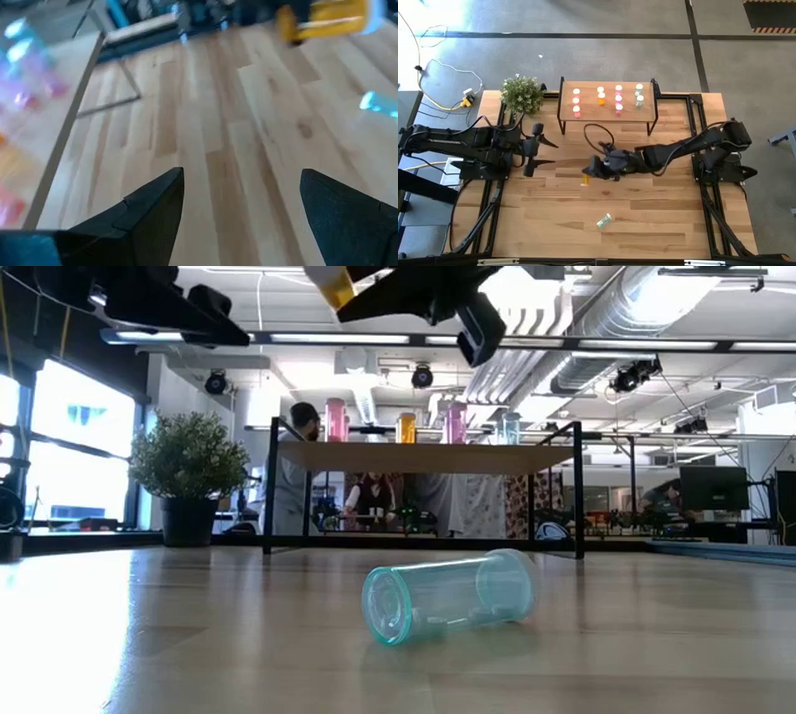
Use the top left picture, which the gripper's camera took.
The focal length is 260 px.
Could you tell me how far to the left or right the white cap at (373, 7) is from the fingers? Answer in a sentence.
Lining my fingers up with the white cap at (373, 7) takes a sideways move of 9 centimeters right.
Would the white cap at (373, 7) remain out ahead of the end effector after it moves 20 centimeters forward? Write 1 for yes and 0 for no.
0
